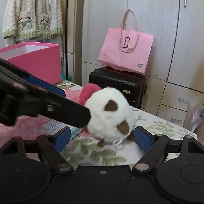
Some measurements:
i wonder if the white plush at x=109, y=113 is wider than 4 centimeters
yes
In this picture, how far from the camera is the floral bedspread at x=100, y=152? Use a full sentence.
As far as I can tell, the floral bedspread at x=100, y=152 is 18.6 centimeters from the camera.
Range to the white plush at x=109, y=113? Use a full sentence.
The white plush at x=109, y=113 is at a depth of 17.6 centimeters.
